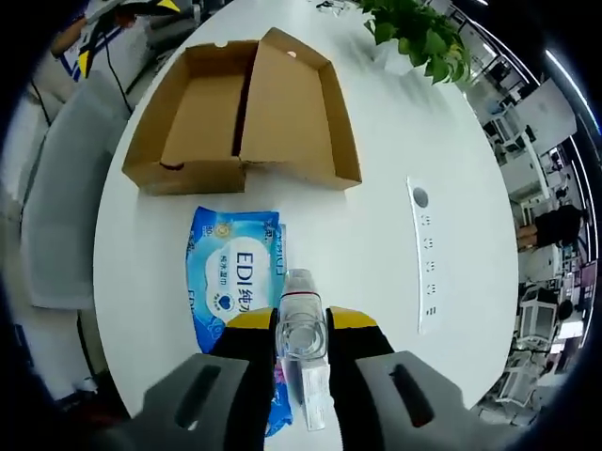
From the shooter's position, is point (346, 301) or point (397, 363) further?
point (346, 301)

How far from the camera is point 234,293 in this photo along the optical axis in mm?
200

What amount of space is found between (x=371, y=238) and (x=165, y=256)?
301 millimetres

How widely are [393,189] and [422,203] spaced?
0.071m

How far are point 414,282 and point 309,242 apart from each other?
19.1cm

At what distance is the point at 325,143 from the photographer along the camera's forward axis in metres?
0.295

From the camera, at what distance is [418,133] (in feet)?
1.221

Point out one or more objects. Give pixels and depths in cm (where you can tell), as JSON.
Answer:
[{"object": "tabletop", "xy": [376, 244], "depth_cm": 28.4}, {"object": "shoe box", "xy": [245, 113]}, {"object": "clear bottle", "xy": [302, 324]}, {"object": "wipes pack", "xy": [230, 277], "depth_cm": 20.3}]

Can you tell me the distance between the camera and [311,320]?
96 millimetres

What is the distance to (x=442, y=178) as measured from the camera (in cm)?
35.2

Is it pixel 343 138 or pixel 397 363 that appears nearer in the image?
pixel 397 363

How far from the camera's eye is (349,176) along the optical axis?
0.883ft

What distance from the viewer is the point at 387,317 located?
25.9 cm

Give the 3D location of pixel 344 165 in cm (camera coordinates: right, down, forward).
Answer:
(6.3, -8.2, 27.8)

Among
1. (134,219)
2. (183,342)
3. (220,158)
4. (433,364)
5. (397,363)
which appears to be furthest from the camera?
(433,364)

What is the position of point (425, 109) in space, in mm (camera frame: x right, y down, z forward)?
(352, -321, 415)

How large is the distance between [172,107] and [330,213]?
33.2cm

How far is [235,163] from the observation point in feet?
0.611
